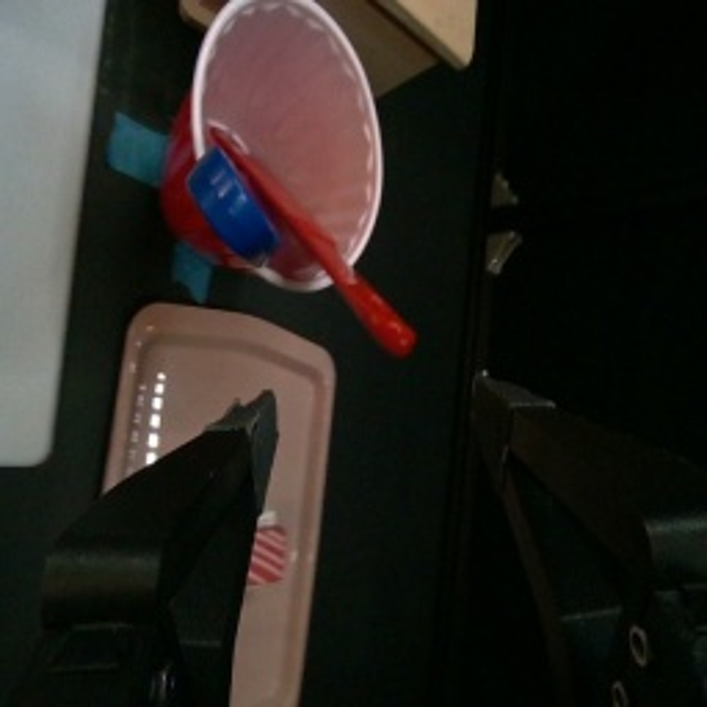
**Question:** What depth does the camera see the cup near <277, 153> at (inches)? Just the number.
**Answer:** 10.3

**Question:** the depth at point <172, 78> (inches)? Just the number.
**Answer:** 9.8

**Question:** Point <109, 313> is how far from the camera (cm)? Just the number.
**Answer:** 22.9

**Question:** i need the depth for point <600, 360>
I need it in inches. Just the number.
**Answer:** 14.2

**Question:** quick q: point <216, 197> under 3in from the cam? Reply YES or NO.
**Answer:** NO

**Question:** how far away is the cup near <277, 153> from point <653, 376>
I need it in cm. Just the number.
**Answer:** 30.3

